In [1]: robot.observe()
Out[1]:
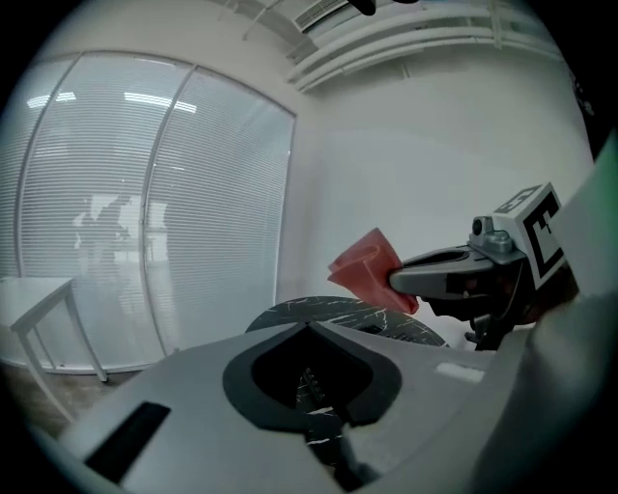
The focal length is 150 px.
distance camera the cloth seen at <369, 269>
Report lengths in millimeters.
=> About 157 mm.
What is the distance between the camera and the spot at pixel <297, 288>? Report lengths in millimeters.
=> I'd say 1544 mm.
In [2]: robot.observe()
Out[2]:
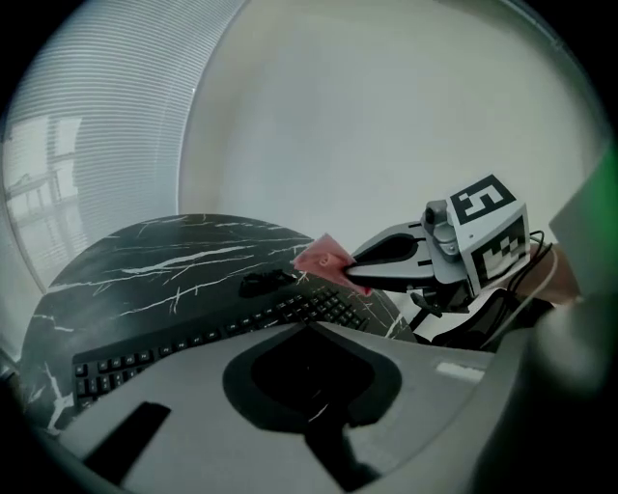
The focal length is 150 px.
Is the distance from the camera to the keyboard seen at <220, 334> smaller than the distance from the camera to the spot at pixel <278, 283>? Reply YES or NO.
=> YES
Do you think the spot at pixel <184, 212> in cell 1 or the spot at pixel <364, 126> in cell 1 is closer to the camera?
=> That's the spot at pixel <184, 212> in cell 1.
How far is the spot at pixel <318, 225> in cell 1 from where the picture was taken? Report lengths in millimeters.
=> It's roughly 1381 mm from the lens.
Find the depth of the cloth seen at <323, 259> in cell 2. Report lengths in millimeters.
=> 173 mm from the camera.
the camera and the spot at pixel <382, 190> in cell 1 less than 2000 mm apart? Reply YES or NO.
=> YES
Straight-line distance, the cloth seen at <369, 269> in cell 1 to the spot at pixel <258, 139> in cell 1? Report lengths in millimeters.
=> Around 1386 mm, point to point.
